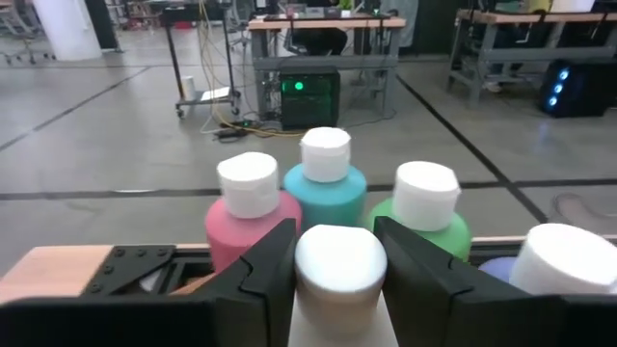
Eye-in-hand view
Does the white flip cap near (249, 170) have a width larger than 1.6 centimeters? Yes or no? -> yes
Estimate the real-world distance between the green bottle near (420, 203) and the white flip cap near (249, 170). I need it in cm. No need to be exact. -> around 8 centimeters
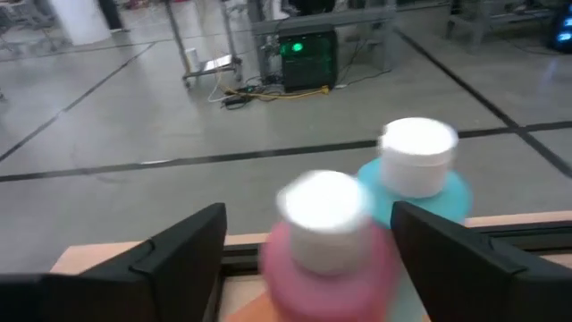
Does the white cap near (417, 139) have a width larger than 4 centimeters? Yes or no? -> no
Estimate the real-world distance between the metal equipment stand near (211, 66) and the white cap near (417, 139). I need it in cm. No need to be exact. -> around 320 centimeters
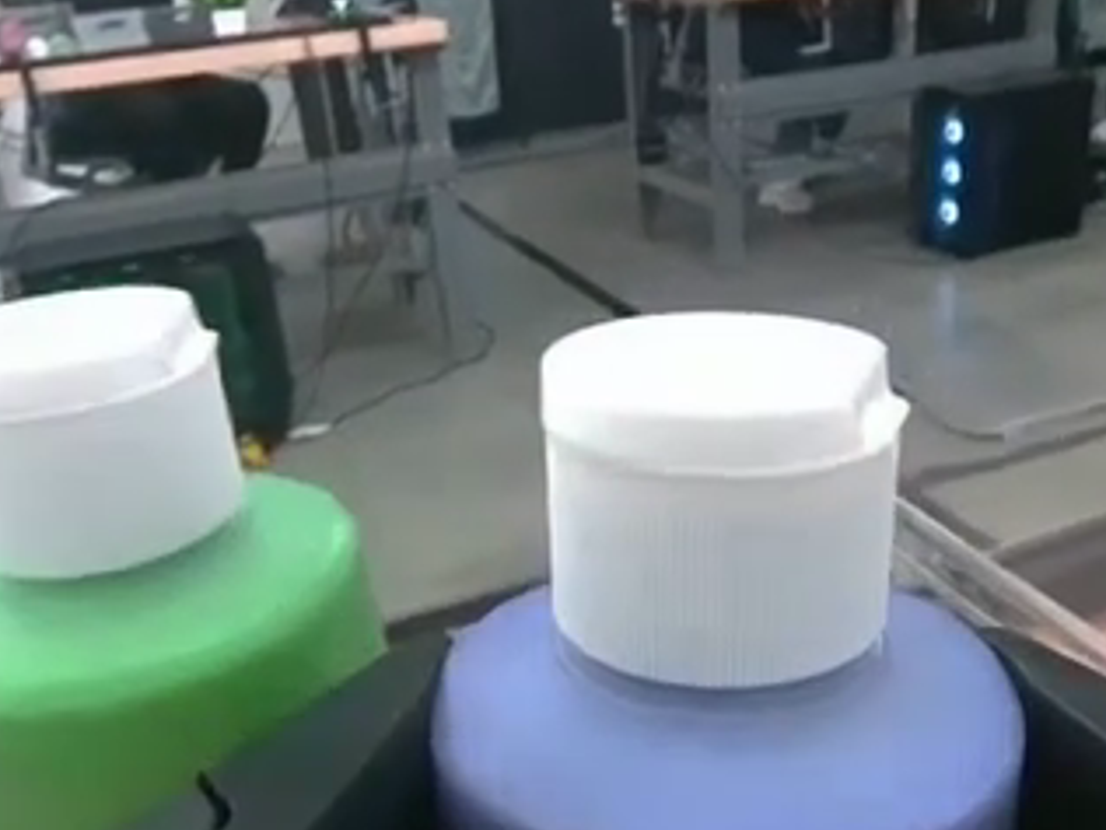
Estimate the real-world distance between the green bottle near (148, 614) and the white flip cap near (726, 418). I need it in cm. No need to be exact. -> around 7 centimeters
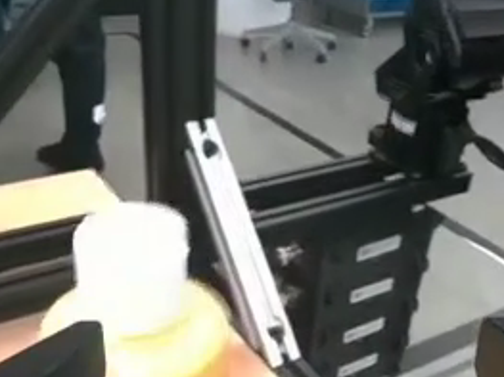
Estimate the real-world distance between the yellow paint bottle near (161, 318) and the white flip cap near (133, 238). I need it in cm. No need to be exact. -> around 2 centimeters
